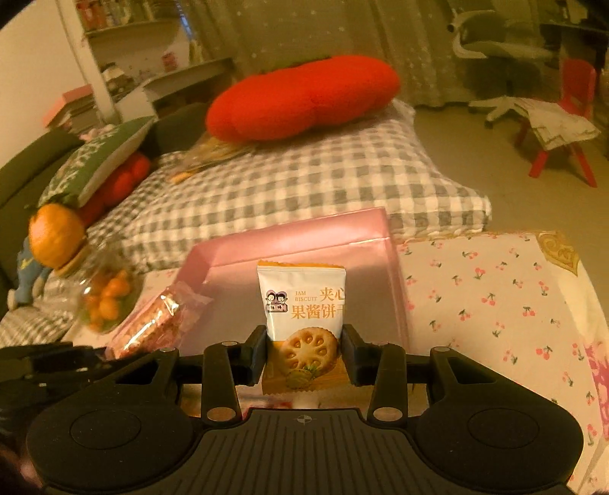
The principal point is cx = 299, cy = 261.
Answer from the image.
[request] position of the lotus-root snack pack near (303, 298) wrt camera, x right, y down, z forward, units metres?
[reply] (-0.001, 0.016, 0.124)
